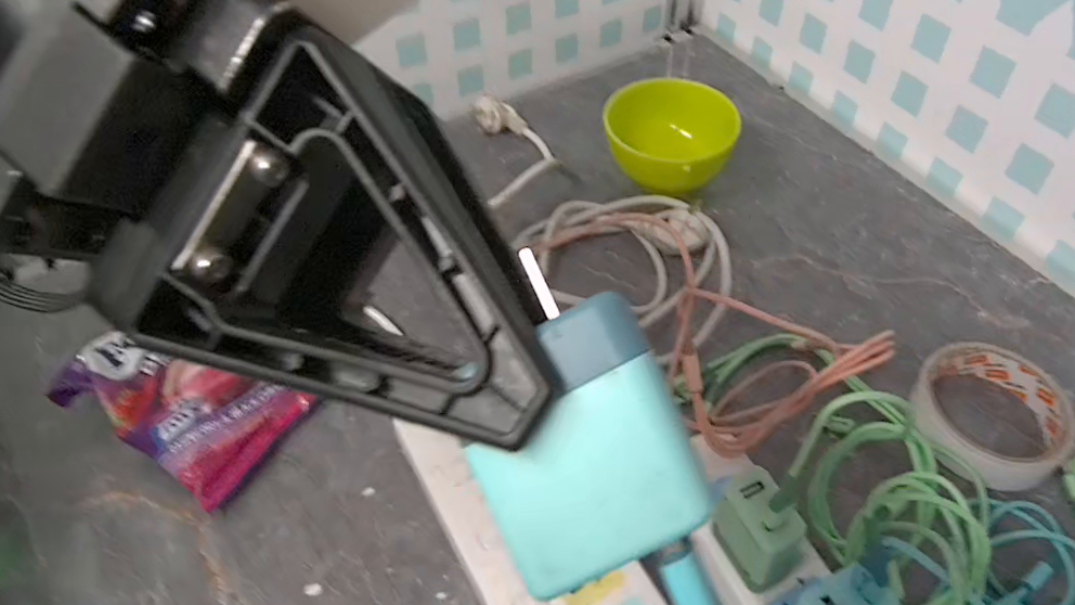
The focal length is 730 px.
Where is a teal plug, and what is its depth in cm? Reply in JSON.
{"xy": [597, 496], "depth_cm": 14.2}
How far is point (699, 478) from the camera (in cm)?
14.4
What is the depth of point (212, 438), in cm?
43.8
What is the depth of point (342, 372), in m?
0.149
